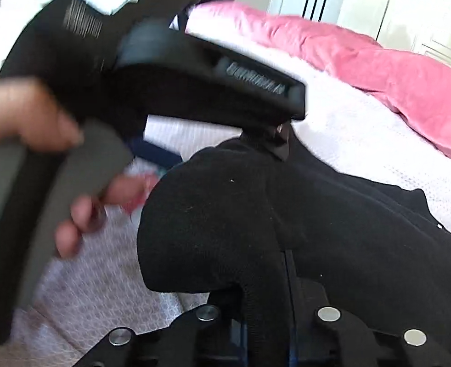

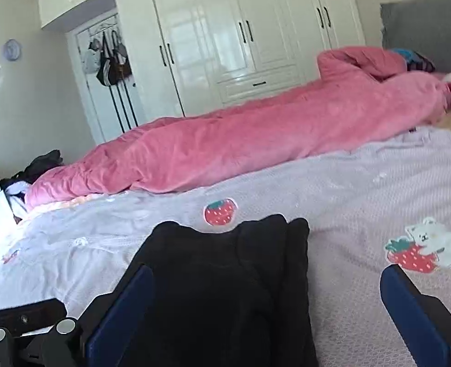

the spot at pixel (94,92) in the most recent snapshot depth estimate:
3250 millimetres
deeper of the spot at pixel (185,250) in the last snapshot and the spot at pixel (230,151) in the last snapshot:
the spot at pixel (230,151) in the last snapshot
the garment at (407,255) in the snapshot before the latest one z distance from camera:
162 millimetres
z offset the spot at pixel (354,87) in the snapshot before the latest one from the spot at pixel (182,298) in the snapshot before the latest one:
374 millimetres
